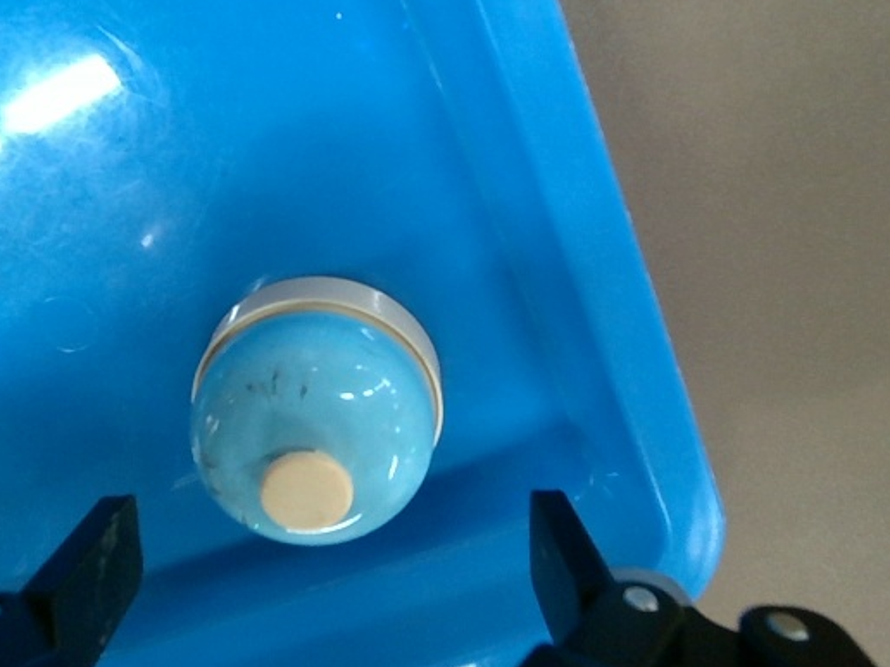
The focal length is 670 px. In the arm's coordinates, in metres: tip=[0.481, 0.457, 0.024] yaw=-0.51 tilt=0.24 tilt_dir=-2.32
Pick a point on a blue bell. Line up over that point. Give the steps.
Blue bell: at (314, 433)
Where the gripper would land: (334, 505)
Error right in the image ≈ -0.001 m
Error up in the image ≈ 0.031 m
Image right, in the arm's axes = (cos(yaw), sin(yaw)) = (cos(-0.51), sin(-0.51)) = (0.873, -0.488)
Image up, in the arm's axes = (-sin(yaw), cos(yaw)) = (0.488, 0.873)
Move = error right · image right + error up · image up = -0.001 · (0.873, -0.488) + 0.031 · (0.488, 0.873) = (0.014, 0.028) m
Goal = tip + move = (0.481, 0.457) + (0.014, 0.028) = (0.495, 0.485) m
Length of the move = √(0.014² + 0.028²) = 0.031 m
Lined up already (within 0.02 m)? 0.031 ≥ 0.02, so no
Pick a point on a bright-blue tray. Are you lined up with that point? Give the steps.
Bright-blue tray: at (81, 278)
Where the gripper would land: (334, 505)
Error right in the image ≈ -0.063 m
Error up in the image ≈ 0.052 m
Image right, in the arm's axes = (cos(yaw), sin(yaw)) = (cos(-0.51), sin(-0.51)) = (0.873, -0.488)
Image up, in the arm's axes = (-sin(yaw), cos(yaw)) = (0.488, 0.873)
Move = error right · image right + error up · image up = -0.063 · (0.873, -0.488) + 0.052 · (0.488, 0.873) = (-0.030, 0.076) m
Goal = tip + move = (0.481, 0.457) + (-0.030, 0.076) = (0.451, 0.533) m
Length of the move = √((-0.030)² + 0.076²) = 0.082 m
Lined up (within 0.02 m)? 0.082 ≥ 0.02, so no
